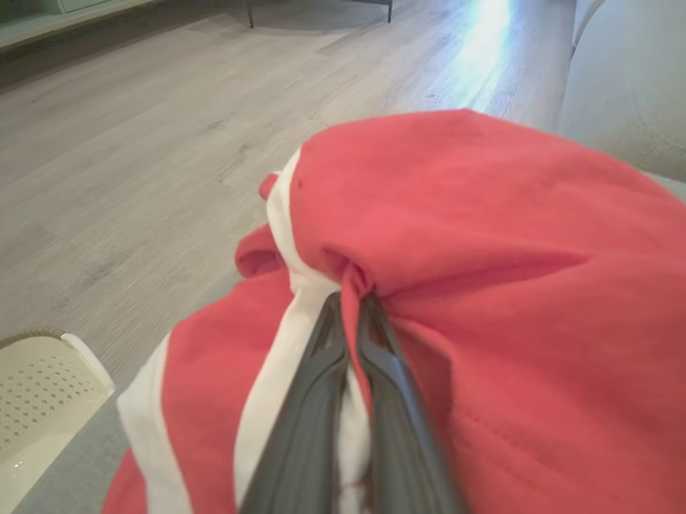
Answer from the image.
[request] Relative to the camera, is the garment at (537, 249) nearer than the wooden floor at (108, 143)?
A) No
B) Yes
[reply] B) Yes
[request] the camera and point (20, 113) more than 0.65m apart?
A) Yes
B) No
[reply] A) Yes
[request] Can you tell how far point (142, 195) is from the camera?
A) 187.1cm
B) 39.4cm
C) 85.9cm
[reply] C) 85.9cm
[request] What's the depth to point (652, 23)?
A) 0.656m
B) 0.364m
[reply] A) 0.656m
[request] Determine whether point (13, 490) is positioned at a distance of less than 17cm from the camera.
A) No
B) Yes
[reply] A) No
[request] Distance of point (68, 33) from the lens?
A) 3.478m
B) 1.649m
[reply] B) 1.649m
